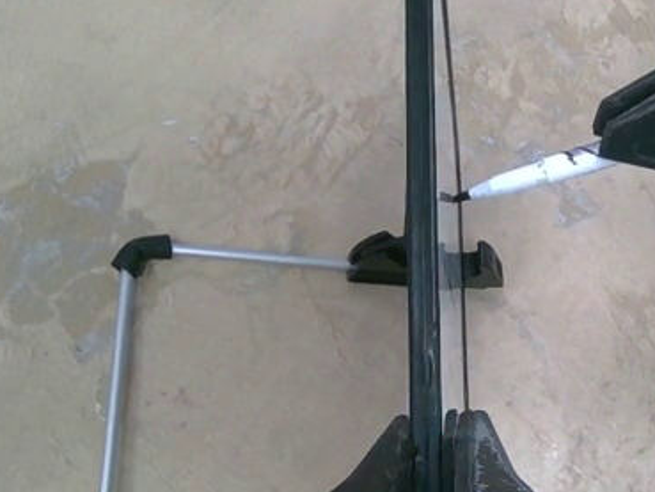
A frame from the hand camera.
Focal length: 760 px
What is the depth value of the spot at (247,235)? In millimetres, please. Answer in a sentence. The camera is 363 mm from the spot at (247,235).
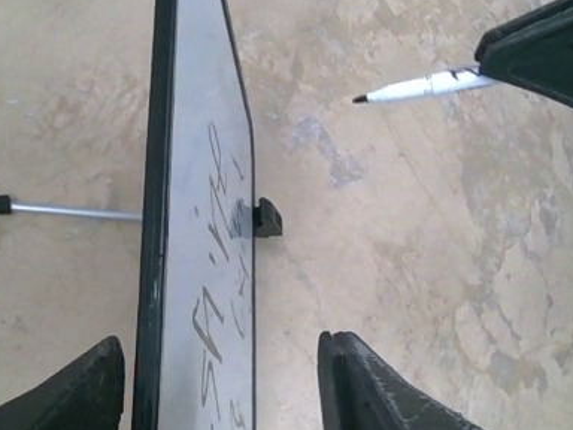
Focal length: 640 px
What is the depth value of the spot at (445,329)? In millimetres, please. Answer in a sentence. The camera is 415 mm from the spot at (445,329).
